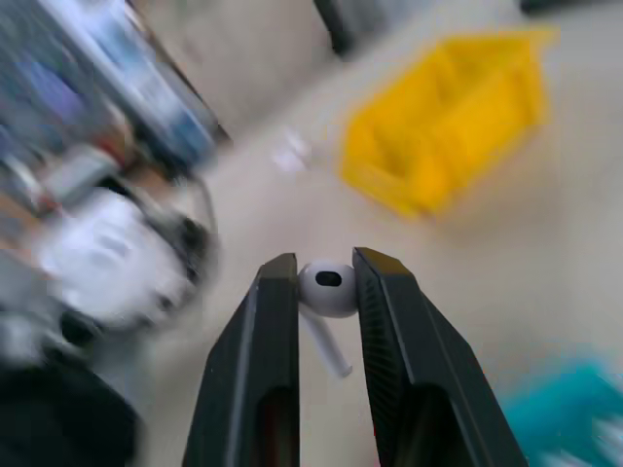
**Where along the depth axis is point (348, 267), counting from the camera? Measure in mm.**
96 mm.

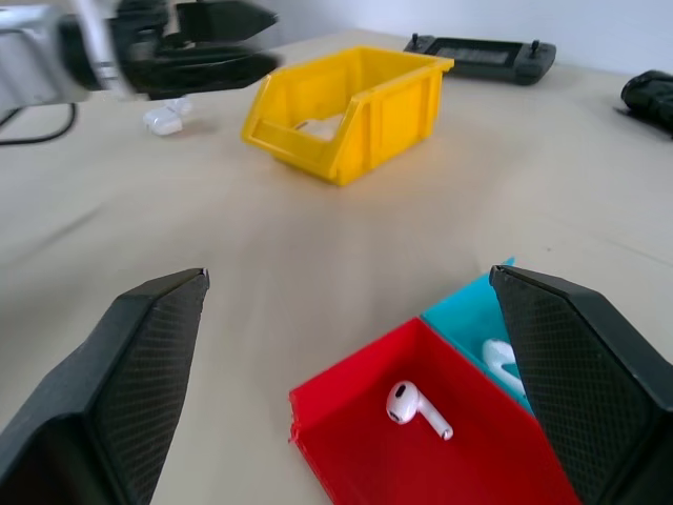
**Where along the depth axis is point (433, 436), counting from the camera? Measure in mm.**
180 mm.

